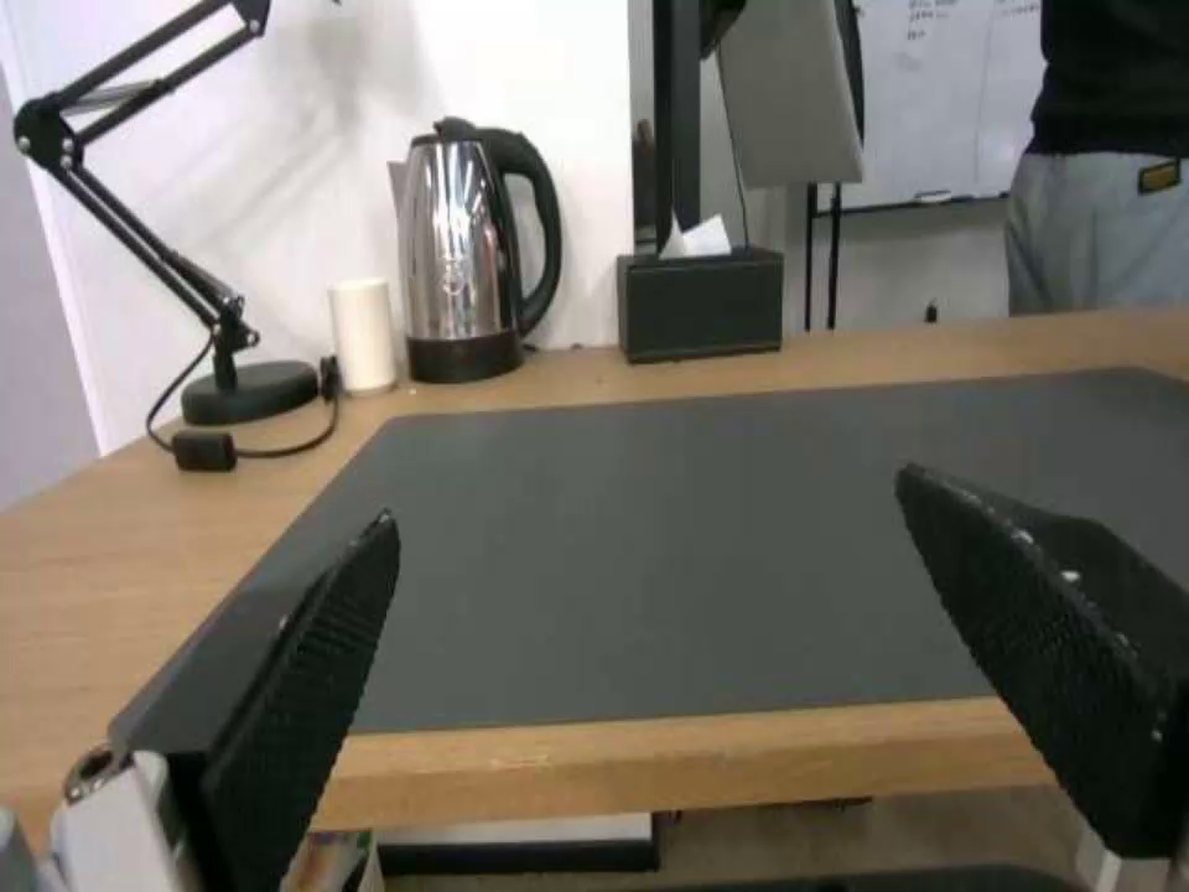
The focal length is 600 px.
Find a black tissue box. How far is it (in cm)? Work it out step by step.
Position in the image: (688, 307)
Opposite edges: (619, 310), (782, 300)
Size in pixels = sqrt((782 - 619)^2 + (310 - 300)^2) = 163 px
Real size ≈ 20.1 cm
Depth = focal length * real size / size in pixels = 600 * 20.1 / 163 = 74.0 cm
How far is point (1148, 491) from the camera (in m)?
0.36
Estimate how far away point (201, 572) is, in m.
0.35
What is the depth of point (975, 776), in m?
0.21
